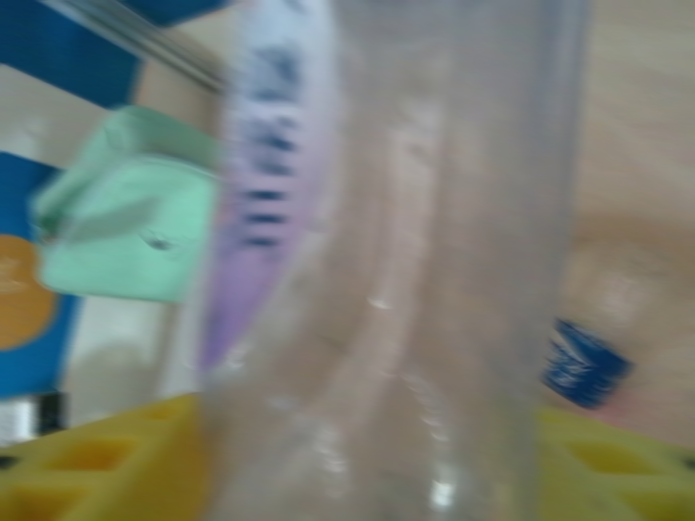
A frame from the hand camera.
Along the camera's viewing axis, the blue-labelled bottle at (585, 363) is 31.5cm out.
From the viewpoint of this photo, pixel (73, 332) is 65.0cm away.
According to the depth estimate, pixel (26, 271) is 59.1cm from the camera.
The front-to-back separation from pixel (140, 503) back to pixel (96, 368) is 62.5cm.
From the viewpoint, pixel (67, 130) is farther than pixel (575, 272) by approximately 25.5cm.
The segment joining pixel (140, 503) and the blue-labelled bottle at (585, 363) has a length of 33.1cm.
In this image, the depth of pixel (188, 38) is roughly 66.2cm.
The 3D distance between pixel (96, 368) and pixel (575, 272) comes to 70.2cm.
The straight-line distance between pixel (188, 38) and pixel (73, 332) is 49.0cm.
